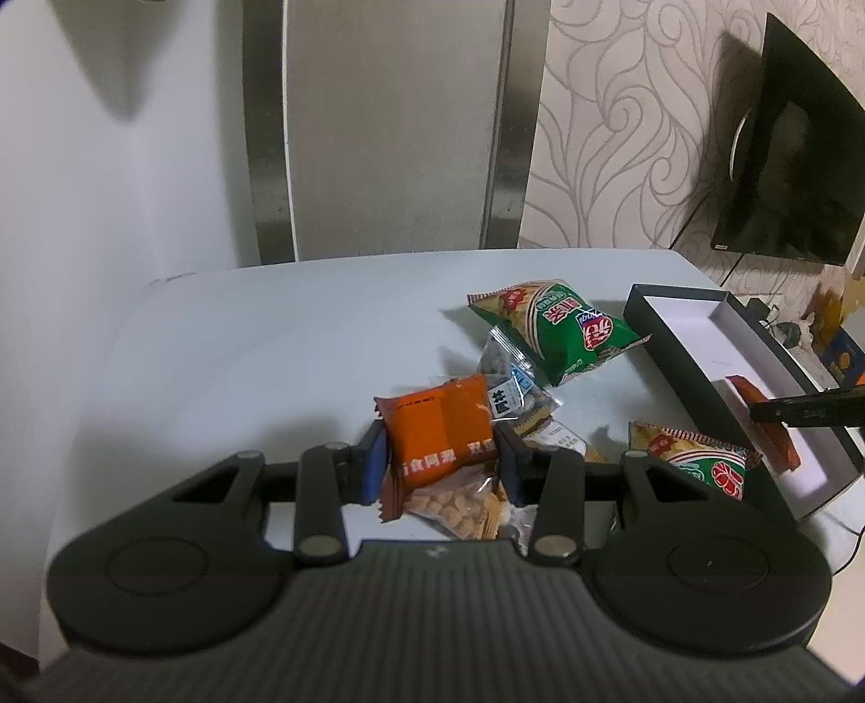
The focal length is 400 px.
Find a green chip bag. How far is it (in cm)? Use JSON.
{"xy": [545, 318], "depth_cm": 29.8}
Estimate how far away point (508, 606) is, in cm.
4.8
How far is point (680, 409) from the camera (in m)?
0.301
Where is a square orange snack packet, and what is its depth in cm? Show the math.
Location: (439, 430)
Endpoints: (390, 444), (490, 420)
Apparent size = sqrt((490 - 390)^2 + (444 - 420)^2) = 103 px
Physical size ≈ 3.4 cm
Distance from the camera = focal length * physical size / apparent size = 400 * 3.4 / 103 = 13.2 cm
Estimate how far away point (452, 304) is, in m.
0.395
